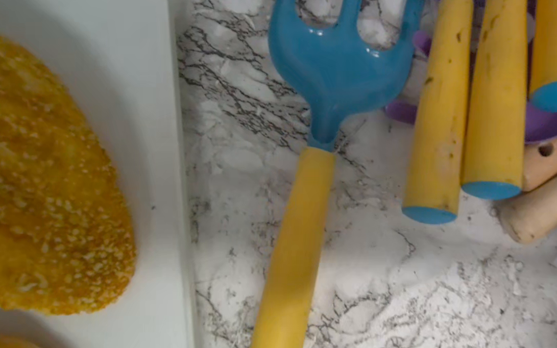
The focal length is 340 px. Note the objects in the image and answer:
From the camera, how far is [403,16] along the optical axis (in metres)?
0.18

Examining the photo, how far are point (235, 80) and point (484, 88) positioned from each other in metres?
0.12

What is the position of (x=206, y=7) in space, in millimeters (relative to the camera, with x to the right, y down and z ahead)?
(-33, -78, 201)

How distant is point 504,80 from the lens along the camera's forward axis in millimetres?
133

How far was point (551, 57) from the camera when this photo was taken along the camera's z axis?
12.4 centimetres

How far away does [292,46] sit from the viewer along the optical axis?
172 mm

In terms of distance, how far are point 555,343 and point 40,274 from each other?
0.798ft

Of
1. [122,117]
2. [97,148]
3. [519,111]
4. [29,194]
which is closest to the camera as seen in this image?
[519,111]

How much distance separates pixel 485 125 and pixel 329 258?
96 mm

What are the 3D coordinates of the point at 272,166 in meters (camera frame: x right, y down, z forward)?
(-0.001, -0.003, 0.185)

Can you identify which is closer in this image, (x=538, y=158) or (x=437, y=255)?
(x=538, y=158)

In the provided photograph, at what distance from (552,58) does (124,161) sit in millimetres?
203

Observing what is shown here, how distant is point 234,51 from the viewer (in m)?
0.20

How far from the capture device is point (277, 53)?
175 millimetres

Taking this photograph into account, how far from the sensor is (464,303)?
157 mm

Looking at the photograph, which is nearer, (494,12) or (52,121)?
(494,12)

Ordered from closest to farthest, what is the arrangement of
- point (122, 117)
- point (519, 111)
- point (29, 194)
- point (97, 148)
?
1. point (519, 111)
2. point (29, 194)
3. point (97, 148)
4. point (122, 117)

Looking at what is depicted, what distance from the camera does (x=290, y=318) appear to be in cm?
15.0

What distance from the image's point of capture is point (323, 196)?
6.23 inches

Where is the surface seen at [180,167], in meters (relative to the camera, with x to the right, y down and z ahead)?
(-0.044, -0.002, 0.183)

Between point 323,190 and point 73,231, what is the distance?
0.347ft

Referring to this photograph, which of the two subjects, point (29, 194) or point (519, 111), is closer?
point (519, 111)

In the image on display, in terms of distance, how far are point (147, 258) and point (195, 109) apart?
0.248ft
